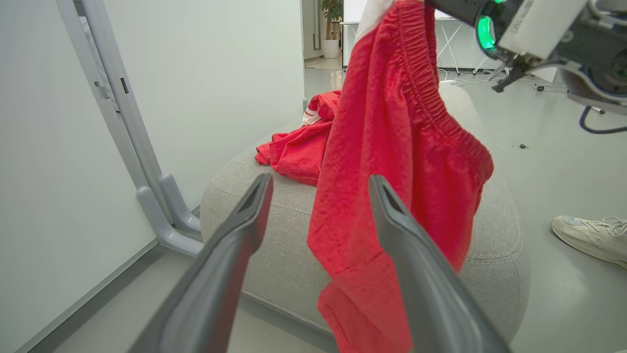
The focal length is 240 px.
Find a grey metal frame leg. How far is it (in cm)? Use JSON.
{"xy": [162, 206], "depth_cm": 66.4}
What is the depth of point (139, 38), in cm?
54.4
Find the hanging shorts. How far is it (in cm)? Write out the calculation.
Position in the image: (392, 162)
Edge pixels: (322, 160), (479, 203)
Size in the image = √((479 − 322)² + (203 − 160)²) = 163 px
Real size ≈ 12.8 cm
Depth = focal length × real size ÷ size in the image = 240 × 12.8 ÷ 163 = 18.8 cm
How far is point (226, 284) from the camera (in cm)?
6.2
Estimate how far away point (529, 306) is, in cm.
53.2
